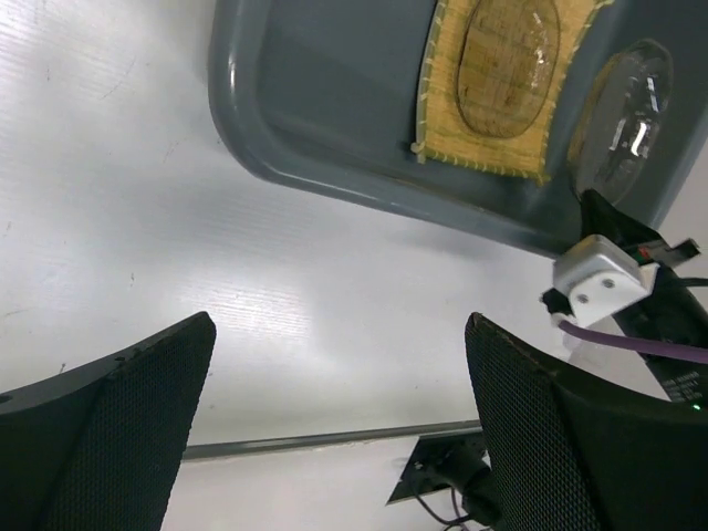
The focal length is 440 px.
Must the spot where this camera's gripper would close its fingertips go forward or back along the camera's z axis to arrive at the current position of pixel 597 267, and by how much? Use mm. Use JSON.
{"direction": "forward", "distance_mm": 133}

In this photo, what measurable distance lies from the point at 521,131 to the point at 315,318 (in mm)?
314

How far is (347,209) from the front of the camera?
42.5 cm

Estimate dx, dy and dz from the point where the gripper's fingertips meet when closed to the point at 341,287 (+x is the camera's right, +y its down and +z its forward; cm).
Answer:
(-0.7, 0.2, 30.8)

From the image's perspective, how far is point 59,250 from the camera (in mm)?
303

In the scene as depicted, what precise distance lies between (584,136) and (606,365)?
58.6 centimetres

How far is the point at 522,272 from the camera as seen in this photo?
637 millimetres

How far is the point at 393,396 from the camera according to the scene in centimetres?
57.8

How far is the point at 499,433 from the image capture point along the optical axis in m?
0.111

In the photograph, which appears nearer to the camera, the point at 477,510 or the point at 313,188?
the point at 313,188

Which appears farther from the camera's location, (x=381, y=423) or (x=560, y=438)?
(x=381, y=423)

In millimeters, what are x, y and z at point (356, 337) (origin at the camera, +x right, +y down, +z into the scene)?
(3, 78, 499)

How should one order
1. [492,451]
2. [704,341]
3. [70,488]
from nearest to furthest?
[70,488] → [492,451] → [704,341]

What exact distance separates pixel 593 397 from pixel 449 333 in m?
0.529

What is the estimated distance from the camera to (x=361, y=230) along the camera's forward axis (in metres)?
0.443

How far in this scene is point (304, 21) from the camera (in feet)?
1.095

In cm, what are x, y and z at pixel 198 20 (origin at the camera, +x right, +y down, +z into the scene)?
(-10.7, -17.1, 29.6)

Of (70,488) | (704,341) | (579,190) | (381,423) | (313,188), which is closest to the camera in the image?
(70,488)

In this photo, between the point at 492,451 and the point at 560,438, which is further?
the point at 492,451

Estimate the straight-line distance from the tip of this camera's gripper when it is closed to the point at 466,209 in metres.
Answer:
0.182

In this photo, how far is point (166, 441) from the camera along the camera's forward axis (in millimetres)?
111

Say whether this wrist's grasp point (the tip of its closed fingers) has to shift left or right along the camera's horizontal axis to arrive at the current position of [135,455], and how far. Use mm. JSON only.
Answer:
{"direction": "left", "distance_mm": 43}

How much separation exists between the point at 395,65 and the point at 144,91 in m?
0.213

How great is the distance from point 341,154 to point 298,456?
350 millimetres

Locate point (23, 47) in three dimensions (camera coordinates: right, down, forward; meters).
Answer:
(-0.194, -0.131, 0.254)

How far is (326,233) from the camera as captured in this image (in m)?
0.422

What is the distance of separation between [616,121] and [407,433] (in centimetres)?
46.6
